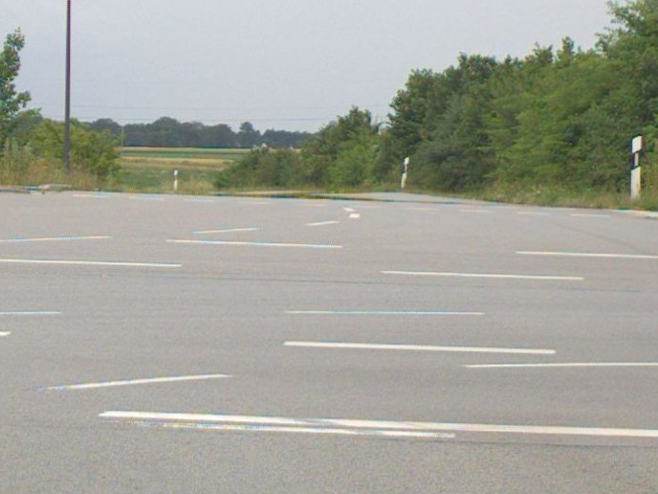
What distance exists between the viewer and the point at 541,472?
507 inches

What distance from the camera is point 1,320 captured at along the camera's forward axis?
18961mm

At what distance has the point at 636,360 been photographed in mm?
17810

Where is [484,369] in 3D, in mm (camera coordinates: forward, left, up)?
(16970, -796, -621)

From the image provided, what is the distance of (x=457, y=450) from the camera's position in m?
13.5

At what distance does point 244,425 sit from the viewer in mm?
14055

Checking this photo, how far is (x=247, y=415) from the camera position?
14521 mm

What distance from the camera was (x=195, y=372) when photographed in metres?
16.3

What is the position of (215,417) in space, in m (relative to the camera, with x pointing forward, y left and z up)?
(14.17, 0.49, -0.73)

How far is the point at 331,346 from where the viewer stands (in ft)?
58.7

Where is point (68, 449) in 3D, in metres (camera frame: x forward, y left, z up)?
(12.96, 1.03, -0.79)

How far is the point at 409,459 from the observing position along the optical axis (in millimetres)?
13098

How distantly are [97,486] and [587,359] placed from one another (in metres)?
6.21
